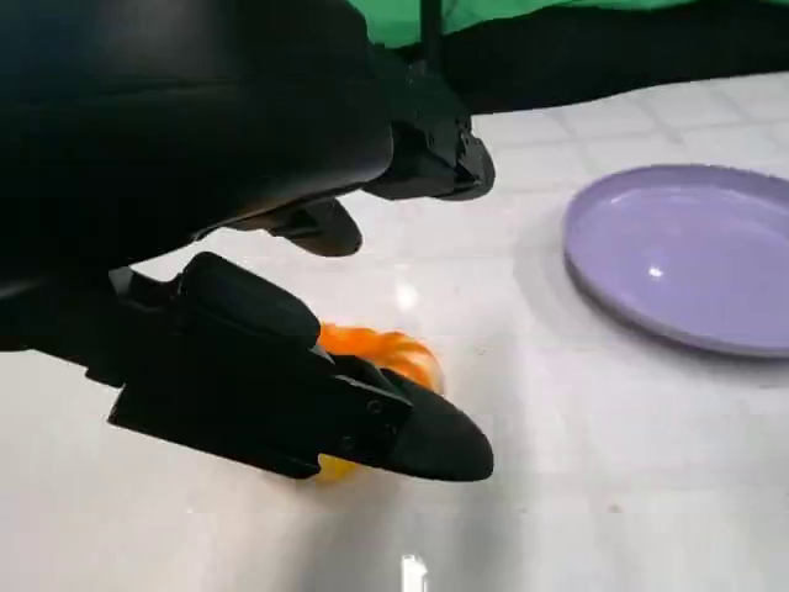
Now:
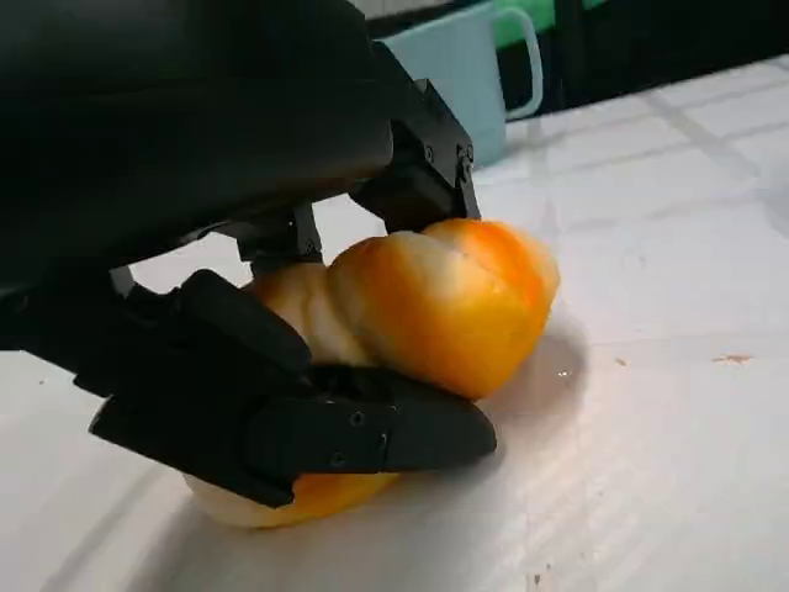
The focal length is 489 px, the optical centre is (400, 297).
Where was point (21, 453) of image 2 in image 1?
[80, 418]
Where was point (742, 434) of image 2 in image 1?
[466, 388]
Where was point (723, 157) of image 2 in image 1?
[494, 215]
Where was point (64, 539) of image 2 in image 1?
[159, 460]
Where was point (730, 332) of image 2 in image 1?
[472, 341]
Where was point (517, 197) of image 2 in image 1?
[378, 225]
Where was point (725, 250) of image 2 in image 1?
[480, 292]
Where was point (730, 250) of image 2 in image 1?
[482, 292]
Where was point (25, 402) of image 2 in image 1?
[45, 383]
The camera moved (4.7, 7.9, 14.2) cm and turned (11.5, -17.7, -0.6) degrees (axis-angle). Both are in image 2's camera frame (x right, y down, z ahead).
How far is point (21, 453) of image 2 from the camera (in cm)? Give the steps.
Match in image 1: (80, 418)
Lens distortion: small
Corrected for the turn = (80, 418) rotated by (-11.5, 17.7, 0.6) degrees = (250, 502)
Shift in x = 250 - 21 = 229 px
Pixels from centre = 250 - 400 = -150 px
Depth = (focal length * move right - pixels from centre * move ahead) / shift = (489 * 4.7 - (-150) * 14.2) / 229 = (2298.3 - (-2130)) / 229 = 4428.3 / 229 = 19.3 cm
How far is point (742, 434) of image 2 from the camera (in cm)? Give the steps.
Match in image 1: (466, 388)
Lens distortion: small
Corrected for the turn = (466, 388) rotated by (-11.5, 17.7, 0.6) degrees = (641, 513)
Shift in x = 641 - 742 = -101 px
Pixels from centre = 641 - 400 = 241 px
Depth = (focal length * move right - pixels from centre * move ahead) / shift = (489 * 4.7 - 241 * 14.2) / (-101) = (2298.3 - 3422.2) / (-101) = -1123.9 / (-101) = 11.1 cm
